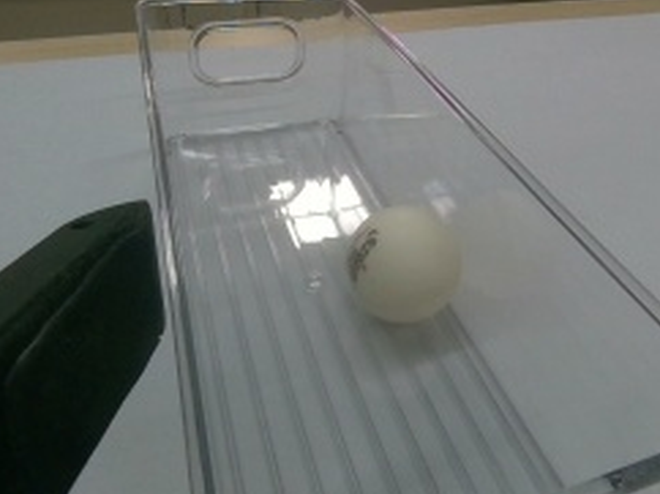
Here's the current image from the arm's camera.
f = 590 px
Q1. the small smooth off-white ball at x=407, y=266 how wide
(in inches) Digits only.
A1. 1.5

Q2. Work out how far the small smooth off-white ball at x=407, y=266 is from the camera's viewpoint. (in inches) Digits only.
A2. 7.6

